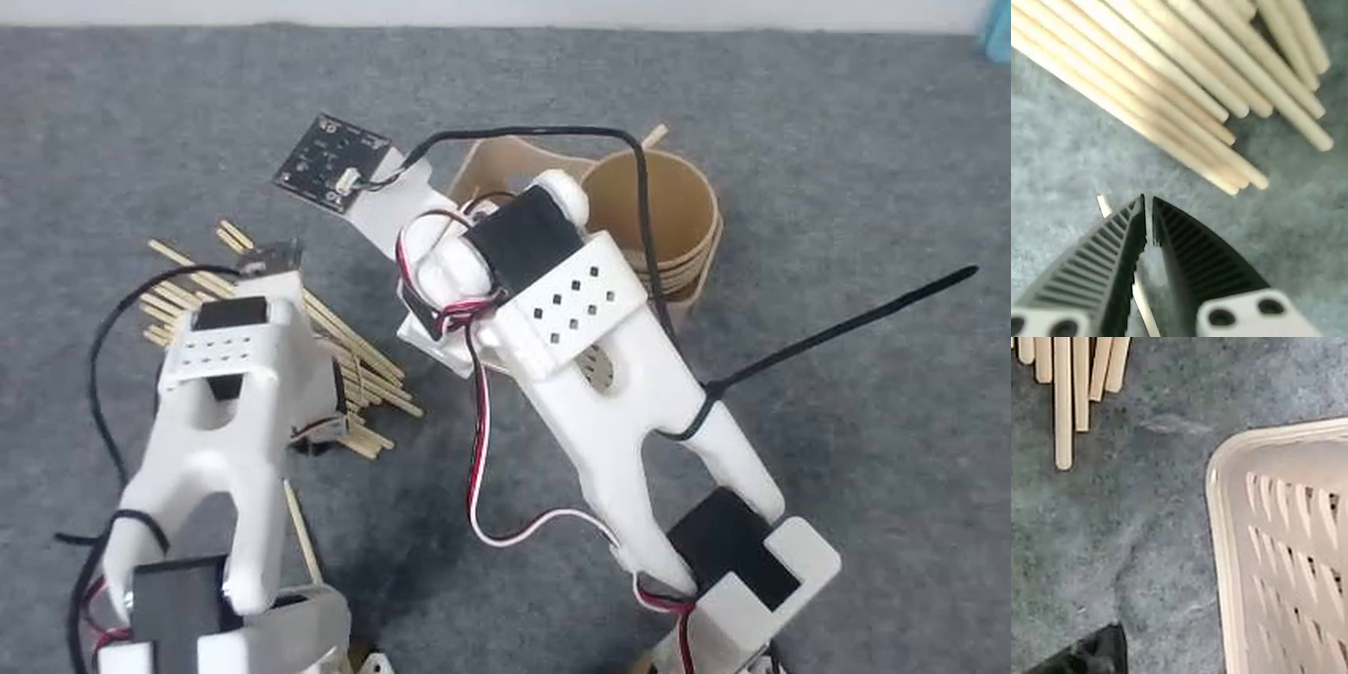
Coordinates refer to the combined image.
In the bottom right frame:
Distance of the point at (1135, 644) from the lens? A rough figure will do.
Roughly 11 inches.
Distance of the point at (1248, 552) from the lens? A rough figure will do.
Roughly 9 inches.
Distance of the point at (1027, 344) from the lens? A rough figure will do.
Roughly 10 inches.
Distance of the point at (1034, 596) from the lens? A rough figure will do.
Roughly 10 inches.
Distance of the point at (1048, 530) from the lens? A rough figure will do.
Roughly 10 inches.
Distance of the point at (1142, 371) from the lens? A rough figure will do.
Roughly 10 inches.
